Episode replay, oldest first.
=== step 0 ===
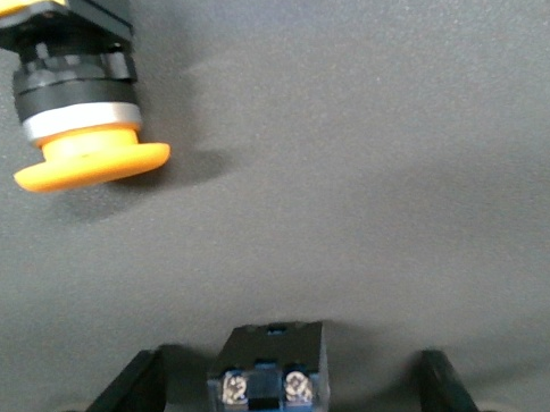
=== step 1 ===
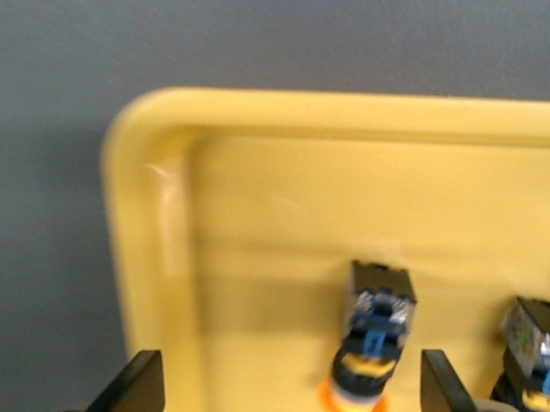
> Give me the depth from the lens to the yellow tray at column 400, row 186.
212 millimetres
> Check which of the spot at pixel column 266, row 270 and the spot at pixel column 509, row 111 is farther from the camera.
the spot at pixel column 266, row 270
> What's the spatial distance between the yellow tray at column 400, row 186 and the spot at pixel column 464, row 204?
33 millimetres
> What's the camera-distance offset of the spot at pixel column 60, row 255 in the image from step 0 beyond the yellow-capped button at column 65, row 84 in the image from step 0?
41 millimetres
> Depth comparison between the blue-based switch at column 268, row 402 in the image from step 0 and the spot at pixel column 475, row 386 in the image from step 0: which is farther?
the spot at pixel column 475, row 386 in the image from step 0
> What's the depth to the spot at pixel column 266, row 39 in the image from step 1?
201 millimetres
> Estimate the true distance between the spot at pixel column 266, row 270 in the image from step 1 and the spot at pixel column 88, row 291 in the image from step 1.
105 millimetres
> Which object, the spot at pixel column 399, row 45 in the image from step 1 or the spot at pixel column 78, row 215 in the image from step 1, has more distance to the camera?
the spot at pixel column 78, row 215 in the image from step 1
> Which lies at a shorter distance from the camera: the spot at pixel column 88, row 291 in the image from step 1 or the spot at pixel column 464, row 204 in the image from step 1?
the spot at pixel column 464, row 204 in the image from step 1
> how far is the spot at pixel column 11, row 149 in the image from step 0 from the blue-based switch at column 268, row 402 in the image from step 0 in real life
114 millimetres
